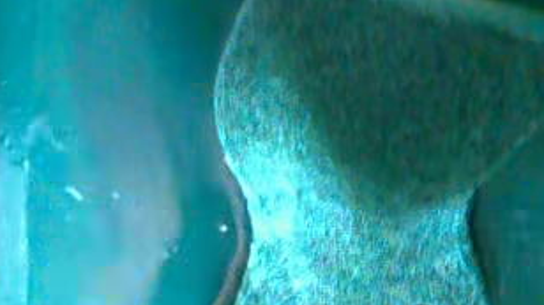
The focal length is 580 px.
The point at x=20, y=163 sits 16.7 centimetres from the camera.
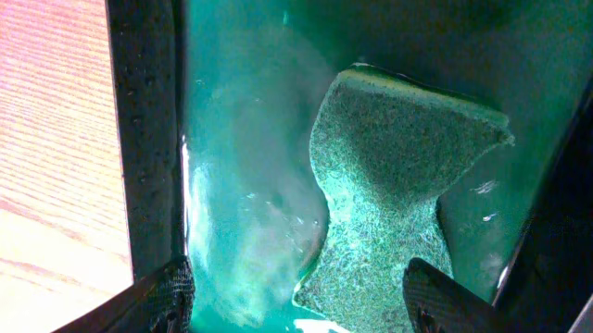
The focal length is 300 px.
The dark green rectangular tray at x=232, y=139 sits 15.9 centimetres from the camera.
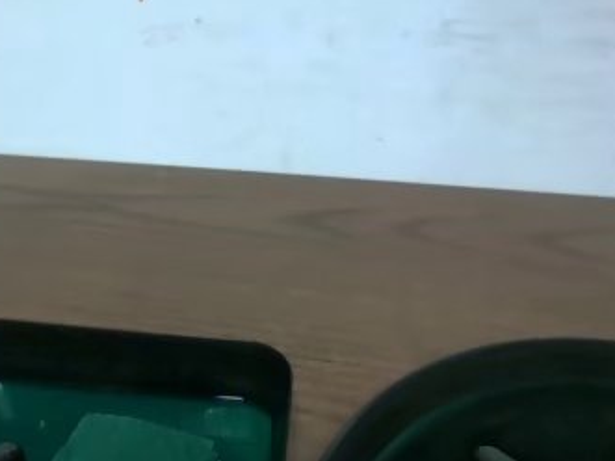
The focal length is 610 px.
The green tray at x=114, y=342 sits 32.4 centimetres from the camera.
